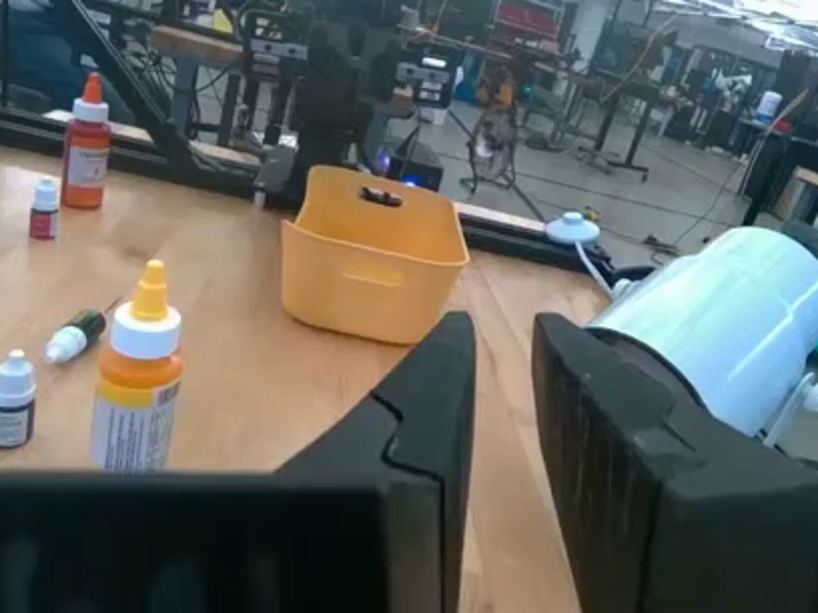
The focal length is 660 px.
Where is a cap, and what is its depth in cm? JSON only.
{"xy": [13, 391], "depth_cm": 29.2}
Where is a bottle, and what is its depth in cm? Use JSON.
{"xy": [133, 415], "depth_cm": 27.0}
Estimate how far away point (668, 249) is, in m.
3.283
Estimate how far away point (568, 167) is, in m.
4.172
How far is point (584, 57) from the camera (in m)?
4.331
